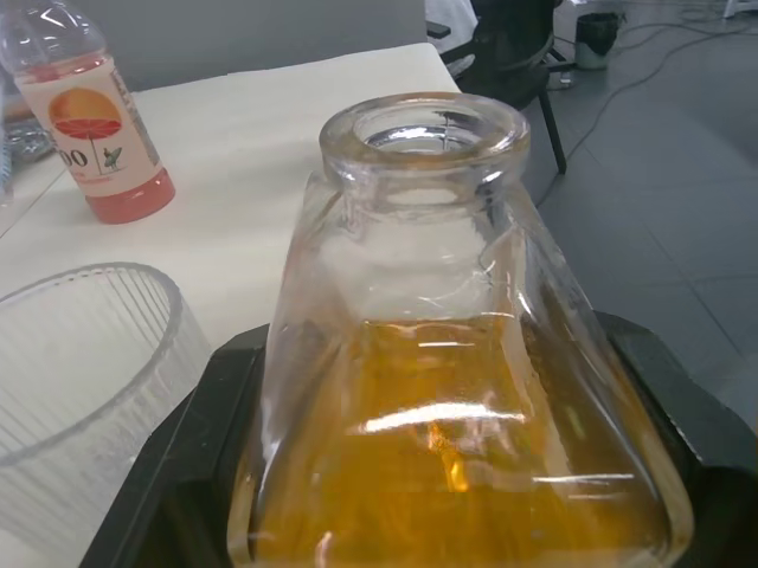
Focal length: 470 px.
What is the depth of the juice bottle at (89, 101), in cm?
32.0
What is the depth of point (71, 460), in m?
0.099
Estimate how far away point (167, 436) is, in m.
0.061
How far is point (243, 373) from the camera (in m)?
0.069
